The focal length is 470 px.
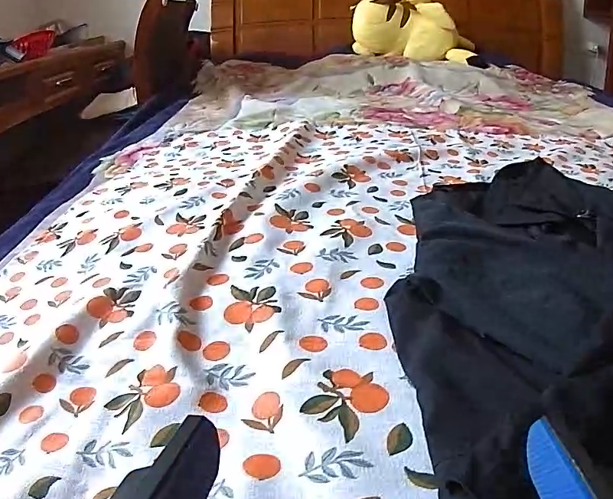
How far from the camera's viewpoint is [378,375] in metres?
0.291

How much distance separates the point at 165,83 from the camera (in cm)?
126.3

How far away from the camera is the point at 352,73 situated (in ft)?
4.587

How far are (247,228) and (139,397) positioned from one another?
0.240 metres

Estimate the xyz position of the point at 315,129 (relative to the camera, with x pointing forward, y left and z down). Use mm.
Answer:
(873, -13, -226)

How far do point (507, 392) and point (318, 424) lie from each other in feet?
0.368

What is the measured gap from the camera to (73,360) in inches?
12.67

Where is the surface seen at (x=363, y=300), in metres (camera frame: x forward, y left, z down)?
(0.371, -0.045, 0.040)

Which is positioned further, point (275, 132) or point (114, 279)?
point (275, 132)

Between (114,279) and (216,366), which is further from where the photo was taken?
(114,279)

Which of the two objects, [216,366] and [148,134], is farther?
[148,134]

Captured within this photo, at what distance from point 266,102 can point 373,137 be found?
1.393 ft

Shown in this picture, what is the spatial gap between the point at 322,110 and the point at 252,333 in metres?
0.820

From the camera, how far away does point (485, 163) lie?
697mm

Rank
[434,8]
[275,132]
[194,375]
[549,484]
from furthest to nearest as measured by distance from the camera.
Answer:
[434,8] → [275,132] → [194,375] → [549,484]

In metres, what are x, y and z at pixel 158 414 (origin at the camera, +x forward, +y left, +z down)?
(0.269, 0.094, 0.098)

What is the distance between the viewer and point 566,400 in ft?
0.661

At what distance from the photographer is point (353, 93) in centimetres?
130.6

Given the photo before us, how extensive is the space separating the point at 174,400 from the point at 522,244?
31.6cm

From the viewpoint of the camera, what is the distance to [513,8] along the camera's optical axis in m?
1.636

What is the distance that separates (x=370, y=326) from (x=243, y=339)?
9.2cm

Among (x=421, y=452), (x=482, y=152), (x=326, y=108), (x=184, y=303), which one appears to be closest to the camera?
(x=421, y=452)

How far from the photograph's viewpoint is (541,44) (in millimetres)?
1669
